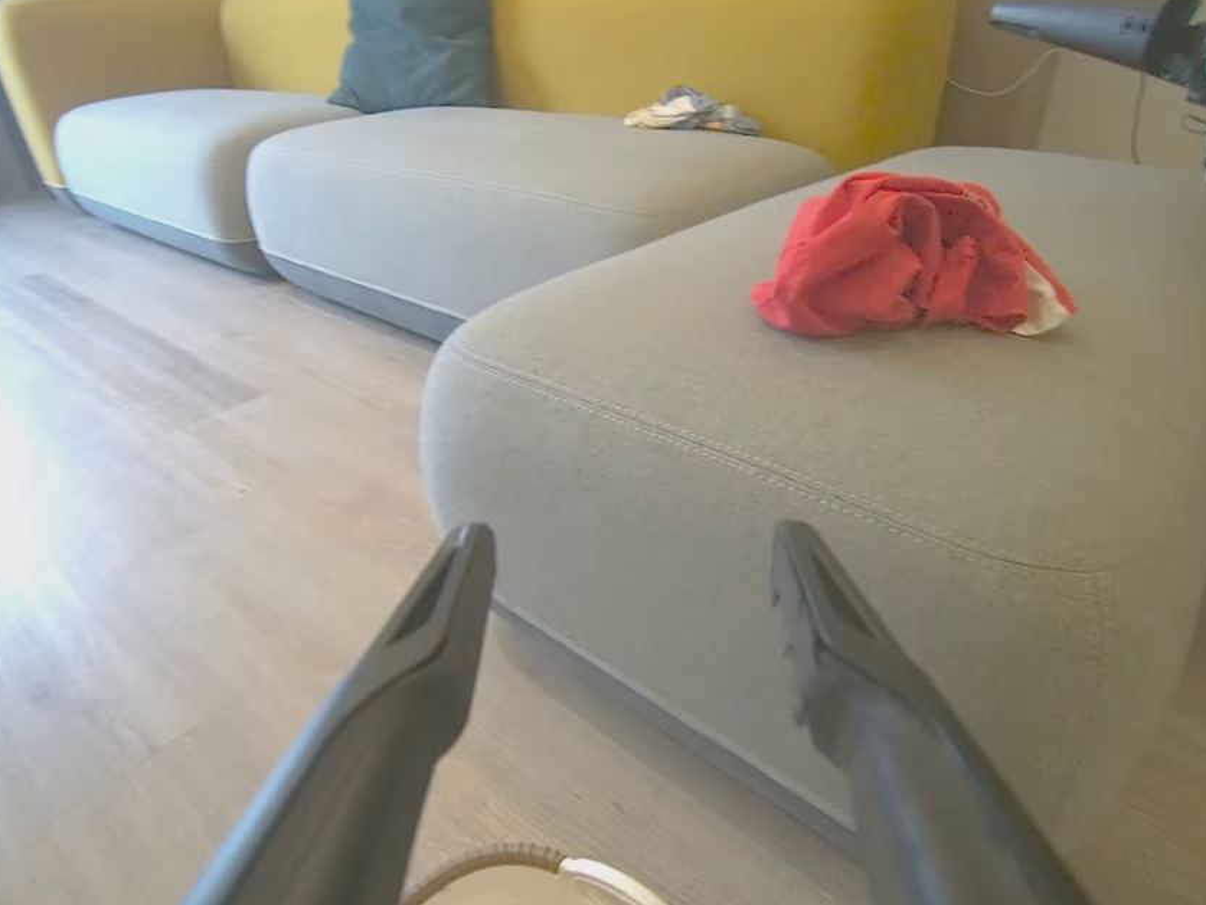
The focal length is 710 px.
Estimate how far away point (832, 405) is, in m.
0.433
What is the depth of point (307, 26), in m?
1.923
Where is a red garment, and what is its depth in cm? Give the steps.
Location: (905, 254)
Opposite edges: (910, 175), (914, 326)
Apparent size = √((914 − 910)² + (326 − 175)²) = 151 px
Actual size ≈ 9.8 cm
Depth = focal length × actual size / apparent size = 710 × 9.8 / 151 = 46.1 cm
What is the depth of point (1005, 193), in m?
0.814
